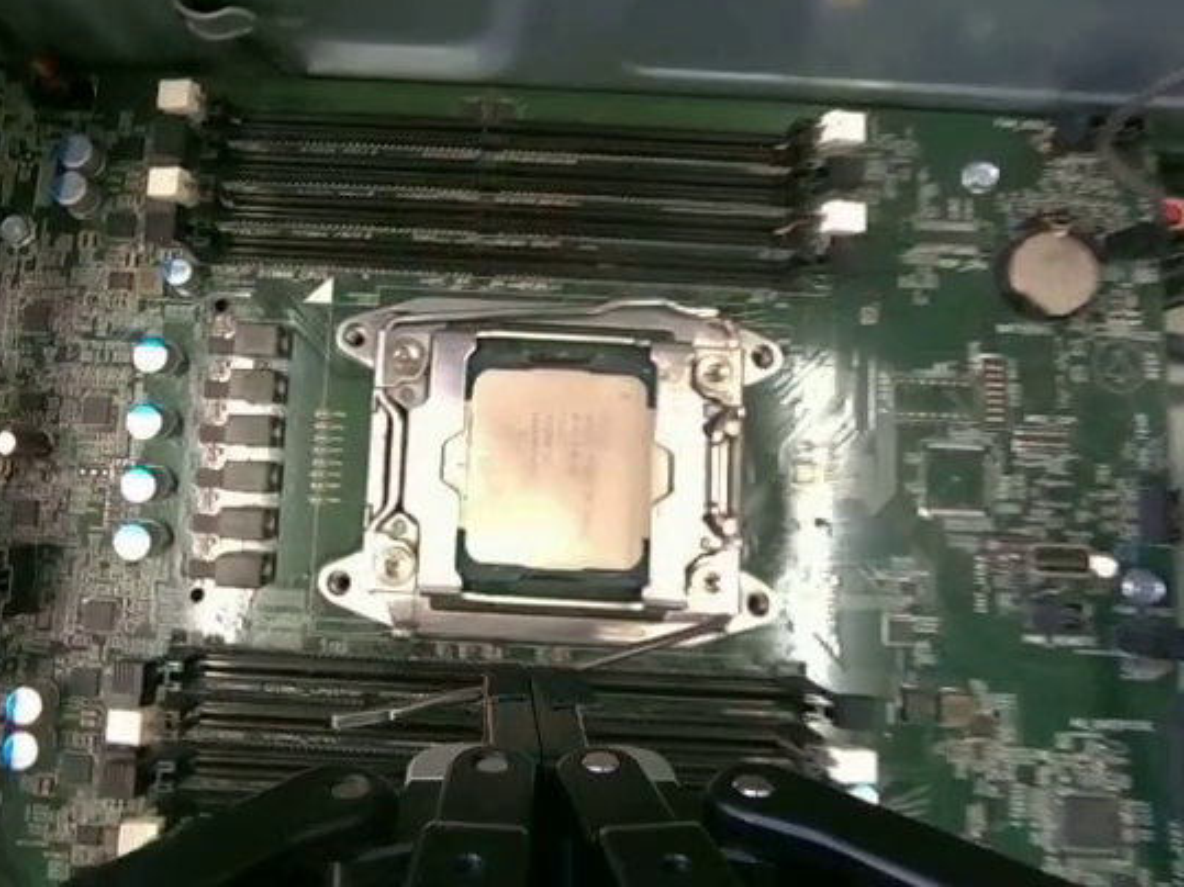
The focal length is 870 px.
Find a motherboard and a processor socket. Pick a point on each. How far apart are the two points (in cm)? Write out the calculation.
Motherboard: pixel (293, 405), depth ≈ 20.2 cm
Processor socket: pixel (556, 453), depth ≈ 19.3 cm
Offset in the image plane ≈ 6.1 cm
Depth offset = 20.2 - 19.3 = 0.9 cm
Total distance = √(offset in the image plane² + depth offset²) = √(6.1² + 0.9²) = 6.2 cm
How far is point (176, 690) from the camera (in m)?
0.184
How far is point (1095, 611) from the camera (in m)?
0.197
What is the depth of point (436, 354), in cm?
19.6
